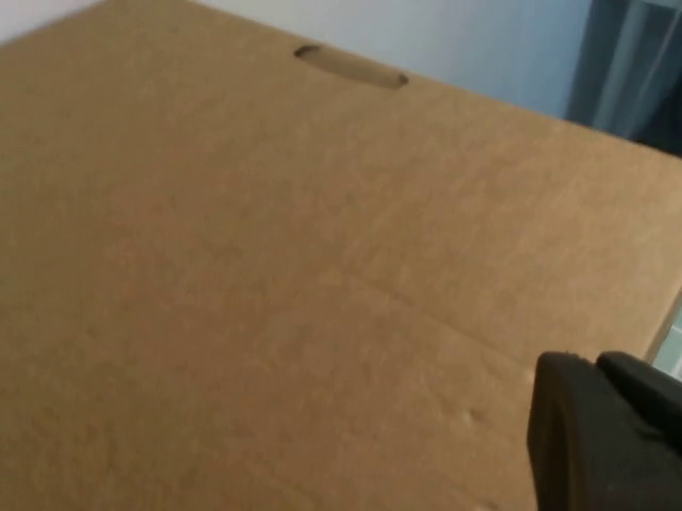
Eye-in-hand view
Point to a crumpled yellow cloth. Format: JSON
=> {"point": null}
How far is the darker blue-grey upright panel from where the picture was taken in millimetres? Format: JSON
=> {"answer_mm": 1096}
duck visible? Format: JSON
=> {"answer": false}
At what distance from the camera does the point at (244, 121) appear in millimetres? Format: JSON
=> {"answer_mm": 306}
